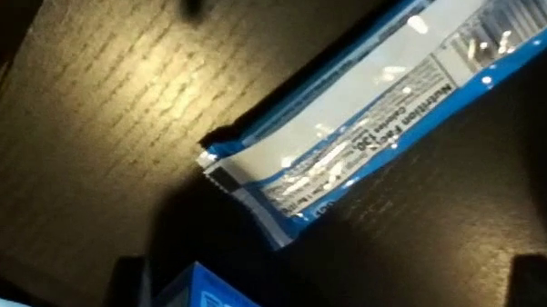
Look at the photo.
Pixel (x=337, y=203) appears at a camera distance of 27.8 cm.
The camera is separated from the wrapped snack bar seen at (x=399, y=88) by 24.1 cm.
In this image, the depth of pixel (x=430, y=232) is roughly 28.8 cm.
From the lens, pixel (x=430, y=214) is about 28.4 cm away.
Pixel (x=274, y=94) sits 25.3 cm from the camera.
